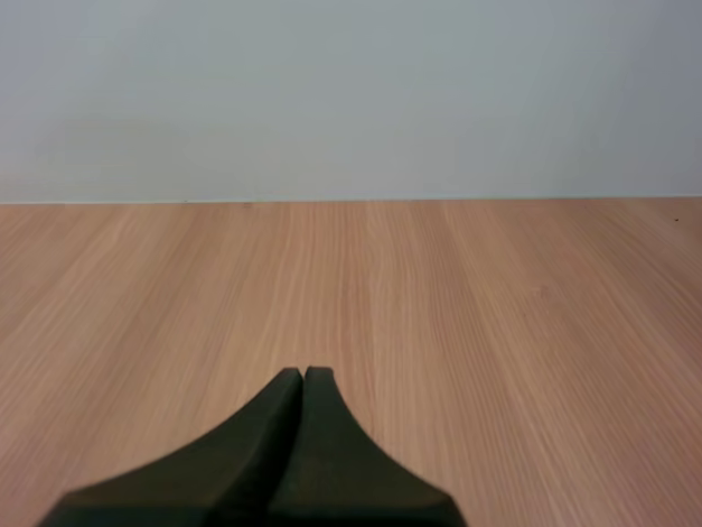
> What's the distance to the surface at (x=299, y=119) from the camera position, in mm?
437mm
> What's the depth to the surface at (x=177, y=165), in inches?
18.3in
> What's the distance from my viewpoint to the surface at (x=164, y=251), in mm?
405mm
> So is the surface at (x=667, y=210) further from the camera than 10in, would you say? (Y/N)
Y
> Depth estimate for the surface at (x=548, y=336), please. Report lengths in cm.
30.8cm
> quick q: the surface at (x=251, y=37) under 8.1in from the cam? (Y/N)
N
